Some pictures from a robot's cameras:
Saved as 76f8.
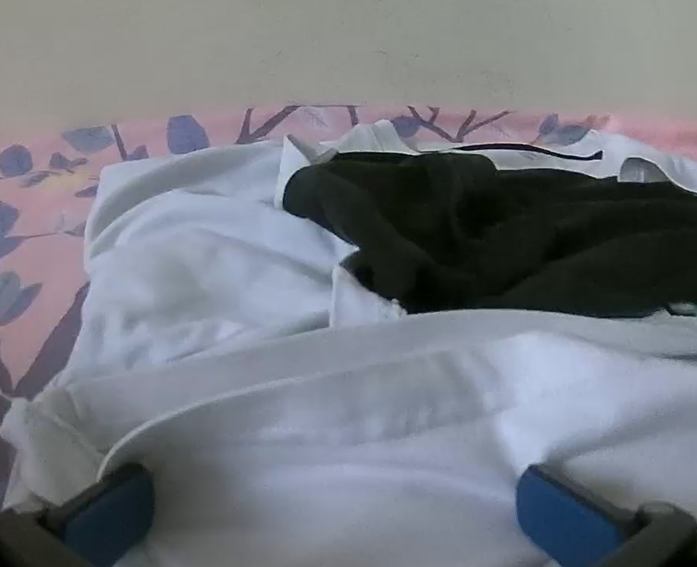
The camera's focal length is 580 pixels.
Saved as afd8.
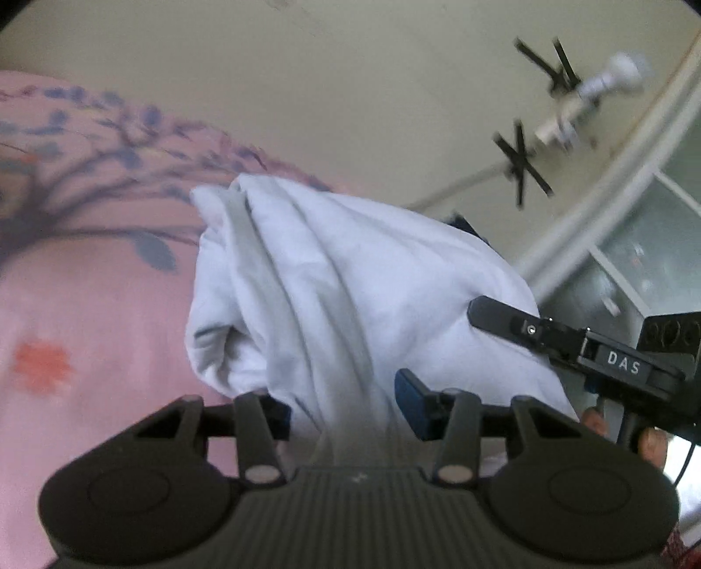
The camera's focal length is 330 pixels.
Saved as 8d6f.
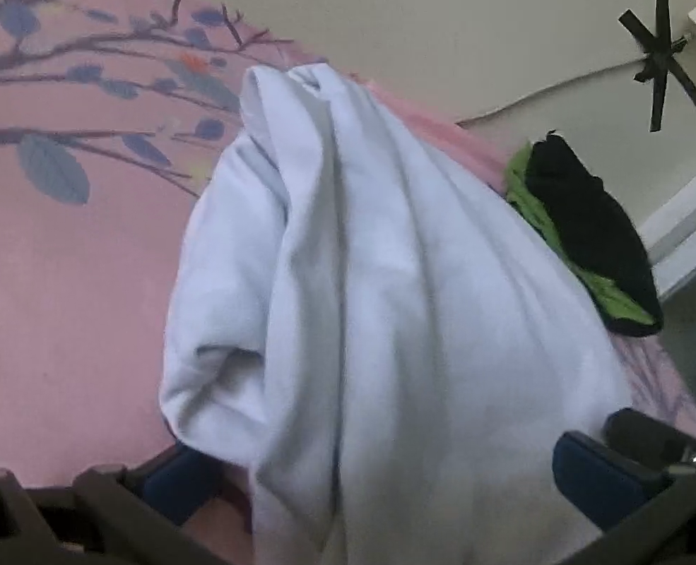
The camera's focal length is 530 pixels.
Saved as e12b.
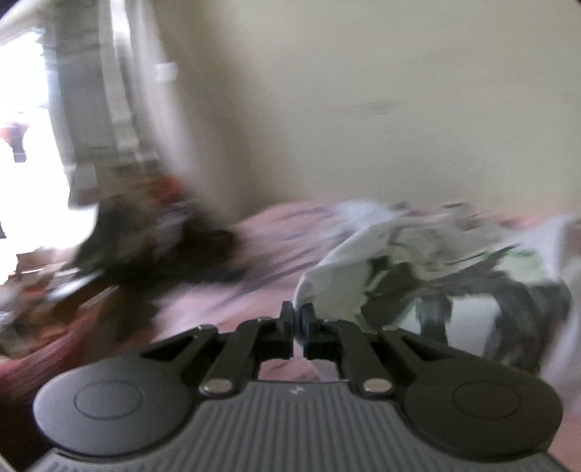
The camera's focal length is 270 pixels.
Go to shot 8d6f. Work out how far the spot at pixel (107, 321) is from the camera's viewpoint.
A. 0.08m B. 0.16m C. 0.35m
B
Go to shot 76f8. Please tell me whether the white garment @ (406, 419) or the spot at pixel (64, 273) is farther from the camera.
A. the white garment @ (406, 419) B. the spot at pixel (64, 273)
B
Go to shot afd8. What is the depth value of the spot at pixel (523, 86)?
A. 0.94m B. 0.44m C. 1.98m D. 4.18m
B
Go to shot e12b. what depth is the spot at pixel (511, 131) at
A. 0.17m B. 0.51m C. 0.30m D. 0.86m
C
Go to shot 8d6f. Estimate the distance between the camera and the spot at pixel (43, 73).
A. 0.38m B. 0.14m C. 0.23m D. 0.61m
C
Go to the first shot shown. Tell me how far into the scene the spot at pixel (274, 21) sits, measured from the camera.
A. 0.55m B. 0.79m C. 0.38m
C
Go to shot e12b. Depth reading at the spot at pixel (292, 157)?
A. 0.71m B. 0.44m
A
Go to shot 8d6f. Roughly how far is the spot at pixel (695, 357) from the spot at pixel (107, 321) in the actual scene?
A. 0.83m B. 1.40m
A
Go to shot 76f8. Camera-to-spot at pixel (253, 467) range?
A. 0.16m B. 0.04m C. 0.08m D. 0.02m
A
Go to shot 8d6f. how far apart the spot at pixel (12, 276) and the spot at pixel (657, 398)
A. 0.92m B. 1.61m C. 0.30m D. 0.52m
D
